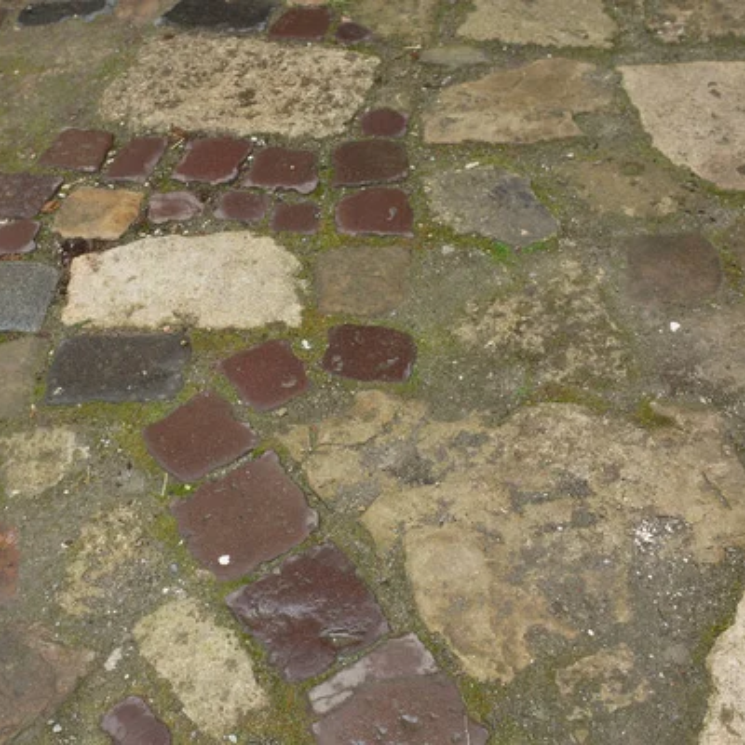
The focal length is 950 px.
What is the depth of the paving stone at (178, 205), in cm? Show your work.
Opposite edges: (147, 211), (203, 205)
True span ≈ 14.9 cm
Span in the image = √((203 - 147)² + (211 - 205)²) = 56 px
Depth = focal length × true span / span in the image = 950 × 14.9 / 56 = 252.8 cm
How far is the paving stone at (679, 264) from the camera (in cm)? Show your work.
Opposite edges: (626, 268), (721, 268)
True span ≈ 21.8 cm
Span in the image = 721 - 626 = 95 px
Depth = focal length × true span / span in the image = 950 × 21.8 / 95 = 218.0 cm
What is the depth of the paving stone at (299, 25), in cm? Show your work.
Opposite edges: (271, 24), (330, 25)
True span ≈ 20.0 cm
Span in the image = √((330 - 271)² + (25 - 24)²) = 59 px
Depth = focal length × true span / span in the image = 950 × 20.0 / 59 = 322.0 cm
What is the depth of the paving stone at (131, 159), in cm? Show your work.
Opposite edges: (104, 178), (167, 141)
True span ≈ 21.0 cm
Span in the image = √((167 - 104)² + (178 - 141)²) = 73 px
Depth = focal length × true span / span in the image = 950 × 21.0 / 73 = 273.3 cm
